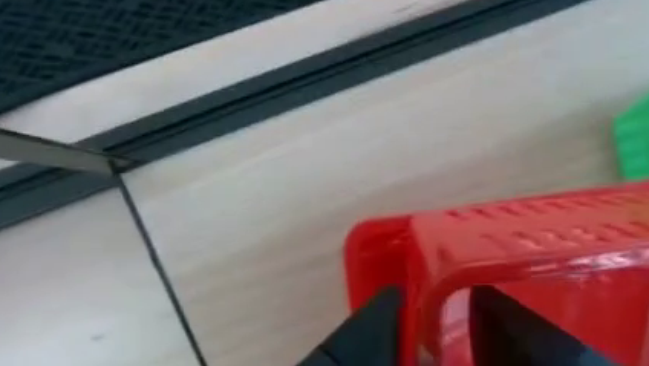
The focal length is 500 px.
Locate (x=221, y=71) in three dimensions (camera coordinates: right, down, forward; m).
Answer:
(-0.044, -0.048, 0.227)

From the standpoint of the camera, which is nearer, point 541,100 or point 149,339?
point 541,100

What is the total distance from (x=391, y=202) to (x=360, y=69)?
0.058 m

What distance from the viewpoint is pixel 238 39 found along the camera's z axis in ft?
0.763

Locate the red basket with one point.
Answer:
(616, 308)

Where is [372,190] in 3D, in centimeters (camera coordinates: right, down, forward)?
(1.9, 0.3, 19.3)

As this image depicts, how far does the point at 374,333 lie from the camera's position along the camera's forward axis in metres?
0.077

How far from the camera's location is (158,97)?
0.746 ft

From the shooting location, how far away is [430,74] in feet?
0.645

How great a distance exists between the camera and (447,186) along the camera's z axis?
0.195 meters

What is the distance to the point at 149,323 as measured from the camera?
0.231 meters

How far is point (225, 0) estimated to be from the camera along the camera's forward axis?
1.689 ft

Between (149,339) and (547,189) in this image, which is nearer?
(547,189)

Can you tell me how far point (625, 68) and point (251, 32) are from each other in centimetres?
16.5

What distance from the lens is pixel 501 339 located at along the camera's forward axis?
0.076 meters

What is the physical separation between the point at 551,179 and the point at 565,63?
0.163 ft

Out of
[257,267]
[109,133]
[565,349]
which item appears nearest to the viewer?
[565,349]
